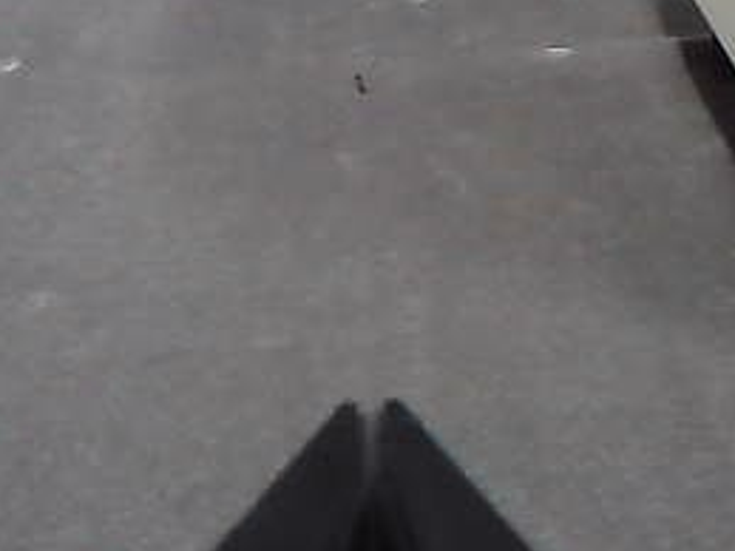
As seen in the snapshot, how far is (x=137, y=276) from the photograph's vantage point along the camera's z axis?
0.386 metres

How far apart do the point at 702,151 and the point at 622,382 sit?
12.6cm

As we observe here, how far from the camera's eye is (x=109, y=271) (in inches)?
15.33

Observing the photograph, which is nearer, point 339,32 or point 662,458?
point 662,458

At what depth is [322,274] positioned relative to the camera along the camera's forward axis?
384mm

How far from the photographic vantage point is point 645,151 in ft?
1.425

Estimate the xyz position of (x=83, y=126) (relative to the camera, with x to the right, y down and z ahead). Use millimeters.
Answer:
(-103, -54, 466)

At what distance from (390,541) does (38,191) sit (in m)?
0.347

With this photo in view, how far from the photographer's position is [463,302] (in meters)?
0.369

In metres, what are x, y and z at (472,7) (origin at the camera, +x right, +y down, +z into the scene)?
(0.045, -0.114, 0.539)

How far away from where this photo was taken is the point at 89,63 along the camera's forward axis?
509mm

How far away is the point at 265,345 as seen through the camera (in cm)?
35.7

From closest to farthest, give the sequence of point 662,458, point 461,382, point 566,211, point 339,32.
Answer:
1. point 662,458
2. point 461,382
3. point 566,211
4. point 339,32

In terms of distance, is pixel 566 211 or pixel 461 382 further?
pixel 566 211

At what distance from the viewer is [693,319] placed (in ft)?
1.178

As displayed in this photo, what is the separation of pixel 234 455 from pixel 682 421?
11.1 cm

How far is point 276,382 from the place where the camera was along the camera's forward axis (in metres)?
0.344

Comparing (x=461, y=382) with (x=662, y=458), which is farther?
(x=461, y=382)

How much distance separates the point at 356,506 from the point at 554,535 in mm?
201

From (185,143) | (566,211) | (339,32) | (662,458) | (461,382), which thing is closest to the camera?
(662,458)

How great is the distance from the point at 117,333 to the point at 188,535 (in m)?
0.081

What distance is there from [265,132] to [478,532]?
370mm

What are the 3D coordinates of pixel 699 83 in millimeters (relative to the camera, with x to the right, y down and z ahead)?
(124, -71, 474)
